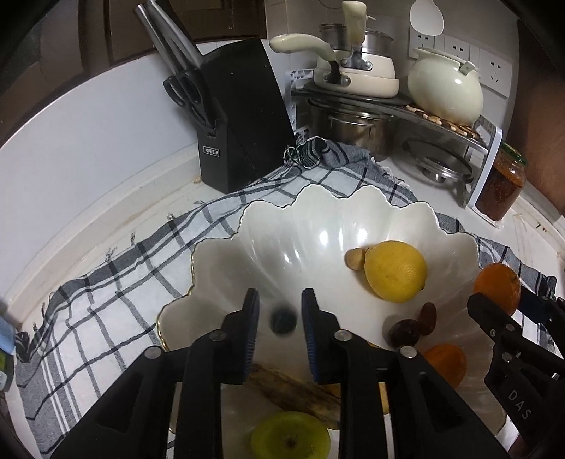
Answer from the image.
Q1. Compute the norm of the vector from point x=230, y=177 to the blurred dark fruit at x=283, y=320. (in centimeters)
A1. about 21.9 centimetres

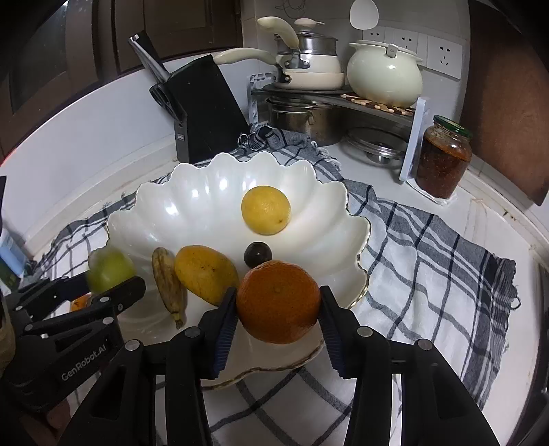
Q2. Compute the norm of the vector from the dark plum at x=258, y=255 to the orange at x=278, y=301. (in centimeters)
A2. about 12.0 centimetres

